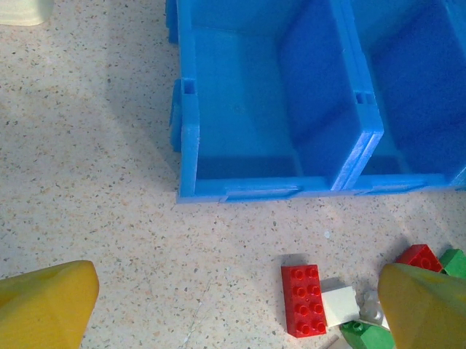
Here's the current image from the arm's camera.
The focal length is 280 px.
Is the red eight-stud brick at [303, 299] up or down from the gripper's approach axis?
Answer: down
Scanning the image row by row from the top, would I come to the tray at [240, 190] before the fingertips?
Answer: yes
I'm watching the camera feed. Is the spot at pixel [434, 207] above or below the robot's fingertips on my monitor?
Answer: above
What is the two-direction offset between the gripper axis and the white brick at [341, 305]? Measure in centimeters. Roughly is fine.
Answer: right 10cm, down 17cm
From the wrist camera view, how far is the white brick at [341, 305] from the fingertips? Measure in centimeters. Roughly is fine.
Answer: 24cm
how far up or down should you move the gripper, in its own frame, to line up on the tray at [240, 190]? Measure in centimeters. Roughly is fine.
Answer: down 5cm
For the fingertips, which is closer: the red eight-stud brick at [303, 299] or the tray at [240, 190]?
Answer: the tray
